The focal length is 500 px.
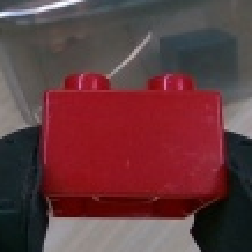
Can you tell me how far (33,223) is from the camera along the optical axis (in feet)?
0.257

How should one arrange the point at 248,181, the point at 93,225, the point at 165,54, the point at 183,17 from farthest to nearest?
1. the point at 93,225
2. the point at 165,54
3. the point at 183,17
4. the point at 248,181

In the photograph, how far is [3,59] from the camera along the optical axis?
18.3cm

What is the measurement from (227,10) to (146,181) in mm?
104

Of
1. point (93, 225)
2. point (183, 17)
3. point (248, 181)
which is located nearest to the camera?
point (248, 181)

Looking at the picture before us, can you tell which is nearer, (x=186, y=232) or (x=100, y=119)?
(x=100, y=119)

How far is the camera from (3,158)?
8.9 centimetres

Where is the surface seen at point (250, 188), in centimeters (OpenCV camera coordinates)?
(2.0, 1.0, 8.4)

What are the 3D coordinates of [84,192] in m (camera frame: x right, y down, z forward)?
(-0.008, 0.012, 0.090)

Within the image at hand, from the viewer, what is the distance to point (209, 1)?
152 mm

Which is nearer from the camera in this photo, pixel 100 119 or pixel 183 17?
pixel 100 119

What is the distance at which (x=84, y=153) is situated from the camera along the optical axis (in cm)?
9.1

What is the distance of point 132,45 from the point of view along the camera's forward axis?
182mm

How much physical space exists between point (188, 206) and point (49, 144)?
0.030 meters

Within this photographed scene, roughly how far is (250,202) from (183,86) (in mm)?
29

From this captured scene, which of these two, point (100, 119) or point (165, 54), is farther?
point (165, 54)

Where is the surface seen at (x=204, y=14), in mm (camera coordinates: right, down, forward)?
(26, -38, 176)

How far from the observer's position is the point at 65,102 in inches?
3.69

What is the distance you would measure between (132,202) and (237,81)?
16.8 cm

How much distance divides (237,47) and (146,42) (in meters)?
0.046

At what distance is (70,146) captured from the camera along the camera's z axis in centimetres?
9.2

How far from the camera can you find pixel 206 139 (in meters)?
0.094
